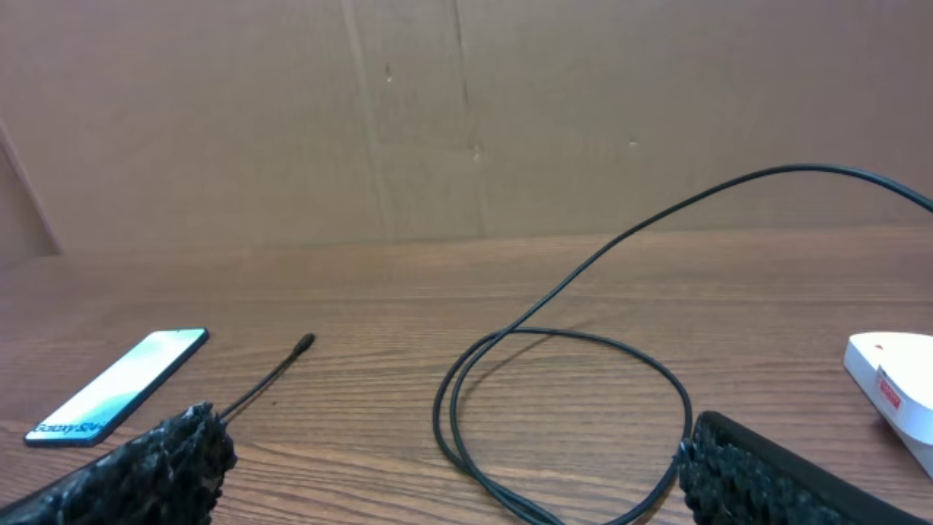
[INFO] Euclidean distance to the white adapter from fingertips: 12 inches
